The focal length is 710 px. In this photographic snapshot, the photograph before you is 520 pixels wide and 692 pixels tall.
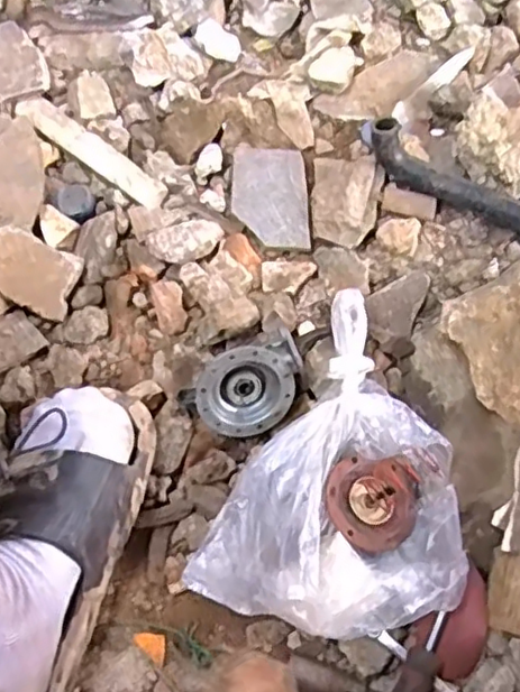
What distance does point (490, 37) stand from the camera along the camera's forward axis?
70.0cm

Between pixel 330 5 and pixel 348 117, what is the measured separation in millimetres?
128

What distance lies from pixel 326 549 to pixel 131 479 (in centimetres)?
15.9

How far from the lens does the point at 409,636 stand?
0.541 metres

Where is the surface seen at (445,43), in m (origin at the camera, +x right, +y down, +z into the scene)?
(0.182, -0.297, 0.704)

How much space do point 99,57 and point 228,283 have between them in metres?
0.266

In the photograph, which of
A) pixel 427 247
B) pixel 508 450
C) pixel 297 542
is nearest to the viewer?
pixel 297 542

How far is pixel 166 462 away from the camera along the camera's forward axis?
1.922 ft

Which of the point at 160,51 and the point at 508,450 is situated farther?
the point at 160,51

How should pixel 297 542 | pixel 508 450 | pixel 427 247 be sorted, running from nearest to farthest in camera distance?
pixel 297 542
pixel 508 450
pixel 427 247

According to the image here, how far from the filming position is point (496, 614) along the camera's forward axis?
53.6cm

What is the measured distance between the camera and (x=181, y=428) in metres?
0.582

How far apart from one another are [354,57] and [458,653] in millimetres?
544

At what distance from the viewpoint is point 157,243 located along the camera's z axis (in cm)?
62.8

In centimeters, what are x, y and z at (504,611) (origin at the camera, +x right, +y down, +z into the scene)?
(19.1, 20.8, 53.7)

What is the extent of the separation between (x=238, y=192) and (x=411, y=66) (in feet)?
0.715

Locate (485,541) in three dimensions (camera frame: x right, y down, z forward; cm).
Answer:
(18.1, 15.7, 55.5)

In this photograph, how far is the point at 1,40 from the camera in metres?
0.711

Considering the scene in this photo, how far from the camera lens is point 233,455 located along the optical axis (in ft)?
1.969

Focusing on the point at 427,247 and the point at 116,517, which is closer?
the point at 116,517

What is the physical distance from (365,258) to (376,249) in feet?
0.044

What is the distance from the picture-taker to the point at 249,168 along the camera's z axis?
2.191 feet
